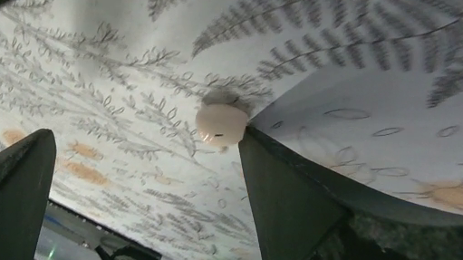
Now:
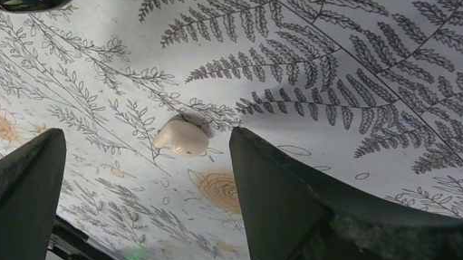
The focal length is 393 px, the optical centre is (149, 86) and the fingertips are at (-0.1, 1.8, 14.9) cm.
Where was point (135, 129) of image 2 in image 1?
[162, 126]
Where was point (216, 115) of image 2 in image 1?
[240, 89]
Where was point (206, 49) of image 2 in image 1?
[200, 8]
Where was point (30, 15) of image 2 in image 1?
[16, 21]
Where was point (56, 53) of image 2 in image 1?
[56, 58]
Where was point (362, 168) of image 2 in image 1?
[445, 120]
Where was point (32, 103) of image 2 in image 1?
[56, 120]
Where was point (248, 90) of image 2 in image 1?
[266, 47]
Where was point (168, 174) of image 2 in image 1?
[213, 172]
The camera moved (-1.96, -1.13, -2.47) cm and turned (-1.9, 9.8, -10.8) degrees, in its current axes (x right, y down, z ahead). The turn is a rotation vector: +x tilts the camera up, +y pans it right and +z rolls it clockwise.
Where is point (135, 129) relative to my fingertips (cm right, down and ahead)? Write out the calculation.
Same point in image 1: (162, 126)
Lens distortion: small
Without the rotation = (162, 126) rotated by (1.9, -9.8, 10.8) degrees = (88, 109)
Shift in x = 88 - 135 = -47 px
Pixels from centre = 88 - 149 = -61 px
Depth = (focal length * move right - pixels from centre * move ahead) / shift = (393 * (-1.96) - (-61) * (-2.47)) / (-47) = (-770.28 - 150.67) / (-47) = -920.95 / (-47) = 19.6 cm
Right of the camera = (x - centre x) * depth / focal length = (135 - 149) * 19.6 / 393 = -0.7 cm
Down from the camera = (y - centre y) * depth / focal length = (129 - 86) * 19.6 / 393 = 2.1 cm
Offset = (right, down, depth) - fingertips = (-0.7, 2.1, 19.6) - (-0.1, 1.8, 14.9) = (-0.6, 0.3, 4.7) cm
Would the fingertips close on that exact spot? no
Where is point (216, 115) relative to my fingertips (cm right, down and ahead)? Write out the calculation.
Same point in image 1: (240, 89)
Lens distortion: small
Without the rotation = (240, 89) rotated by (1.9, -9.8, 10.8) degrees = (171, 86)
Shift in x = 171 - 216 = -45 px
Pixels from centre = 171 - 149 = 22 px
Depth = (focal length * move right - pixels from centre * move ahead) / shift = (393 * (-1.96) - 22 * (-2.47)) / (-45) = (-770.28 - (-54.34)) / (-45) = -715.94 / (-45) = 15.9 cm
Right of the camera = (x - centre x) * depth / focal length = (216 - 149) * 15.9 / 393 = 2.7 cm
Down from the camera = (y - centre y) * depth / focal length = (115 - 86) * 15.9 / 393 = 1.2 cm
Offset = (right, down, depth) - fingertips = (2.7, 1.2, 15.9) - (-0.1, 1.8, 14.9) = (2.8, -0.6, 1.0) cm
Would the fingertips close on that exact spot? maybe
